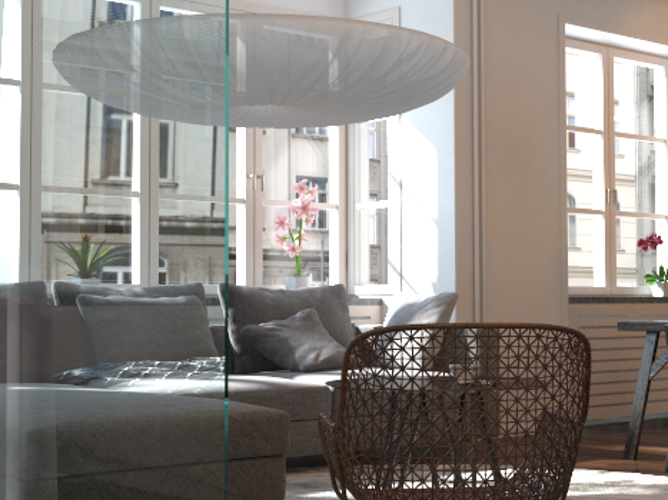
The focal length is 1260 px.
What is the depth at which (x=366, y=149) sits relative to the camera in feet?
111

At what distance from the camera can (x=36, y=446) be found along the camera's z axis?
10.8 ft

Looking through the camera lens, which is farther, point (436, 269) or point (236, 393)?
point (436, 269)

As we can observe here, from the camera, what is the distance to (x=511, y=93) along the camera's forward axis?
24.2 feet

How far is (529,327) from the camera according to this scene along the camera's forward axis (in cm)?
324

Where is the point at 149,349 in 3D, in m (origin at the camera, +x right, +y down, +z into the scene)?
(-0.41, 0.22, 2.86)

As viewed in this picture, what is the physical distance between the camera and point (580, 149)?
173 feet

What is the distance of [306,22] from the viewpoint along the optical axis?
151 inches

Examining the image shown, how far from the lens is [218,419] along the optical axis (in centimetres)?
264

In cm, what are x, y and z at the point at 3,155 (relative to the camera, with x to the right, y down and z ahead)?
(-90, -26, 348)

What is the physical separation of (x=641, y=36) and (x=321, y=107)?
4386 mm

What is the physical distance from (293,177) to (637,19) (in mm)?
48357

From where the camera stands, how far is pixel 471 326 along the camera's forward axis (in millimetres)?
3209

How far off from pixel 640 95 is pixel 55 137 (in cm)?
5358

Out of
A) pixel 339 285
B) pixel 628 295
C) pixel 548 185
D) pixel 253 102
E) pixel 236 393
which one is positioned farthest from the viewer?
pixel 628 295

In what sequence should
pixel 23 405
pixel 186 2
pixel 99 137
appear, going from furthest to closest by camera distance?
pixel 23 405, pixel 99 137, pixel 186 2

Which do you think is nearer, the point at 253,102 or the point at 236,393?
the point at 253,102

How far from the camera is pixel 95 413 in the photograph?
120 inches

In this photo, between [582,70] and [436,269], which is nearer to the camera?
[436,269]

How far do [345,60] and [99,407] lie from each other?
1.47 m

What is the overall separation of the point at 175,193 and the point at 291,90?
140 cm

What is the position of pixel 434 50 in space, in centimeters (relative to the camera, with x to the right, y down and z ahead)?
(33, -65, 412)

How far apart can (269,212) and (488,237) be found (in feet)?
160
